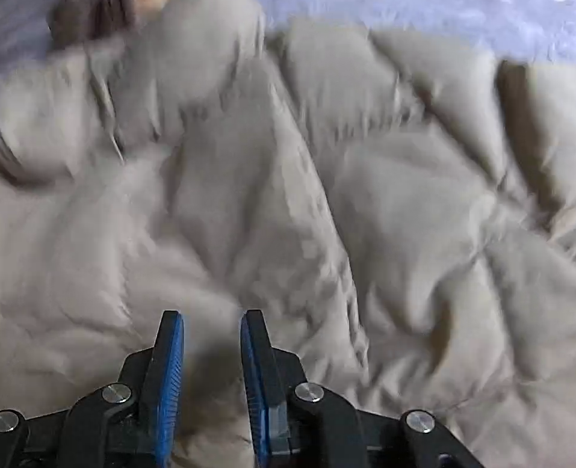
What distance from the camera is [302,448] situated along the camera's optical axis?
2.66 inches

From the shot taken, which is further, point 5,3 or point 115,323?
point 5,3

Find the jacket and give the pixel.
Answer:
(399, 210)

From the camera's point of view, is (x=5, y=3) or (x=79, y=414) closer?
(x=79, y=414)

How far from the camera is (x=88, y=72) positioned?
0.185 m

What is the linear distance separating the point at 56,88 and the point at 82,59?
3.2 cm

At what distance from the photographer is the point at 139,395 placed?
7.5cm

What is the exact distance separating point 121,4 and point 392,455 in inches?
10.64

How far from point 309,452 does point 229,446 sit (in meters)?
0.059

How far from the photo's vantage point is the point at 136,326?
136 millimetres

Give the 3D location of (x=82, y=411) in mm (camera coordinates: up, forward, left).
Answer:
(-38, 62, 41)

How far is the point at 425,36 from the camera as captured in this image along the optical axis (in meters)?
0.196

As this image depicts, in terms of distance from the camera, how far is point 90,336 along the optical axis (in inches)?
5.34

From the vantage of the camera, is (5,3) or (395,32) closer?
(395,32)

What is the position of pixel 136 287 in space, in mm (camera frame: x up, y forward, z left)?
(-23, 143, 62)

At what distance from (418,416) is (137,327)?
0.362 ft

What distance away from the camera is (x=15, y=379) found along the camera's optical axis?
0.423ft

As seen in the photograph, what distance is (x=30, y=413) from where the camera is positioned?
12.2cm
